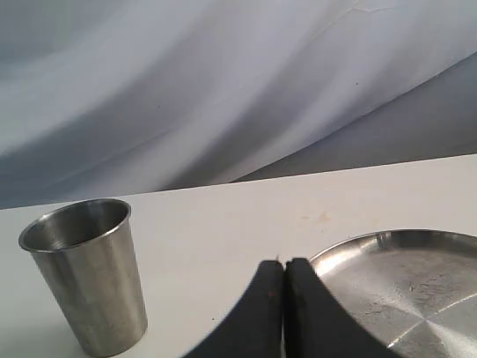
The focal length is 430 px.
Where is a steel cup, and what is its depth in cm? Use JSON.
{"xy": [86, 274], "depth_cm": 32.6}
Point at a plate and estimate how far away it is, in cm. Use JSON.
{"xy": [439, 301], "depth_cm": 38.3}
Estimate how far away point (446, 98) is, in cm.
90.7
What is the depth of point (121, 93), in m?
0.79
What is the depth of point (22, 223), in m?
0.65
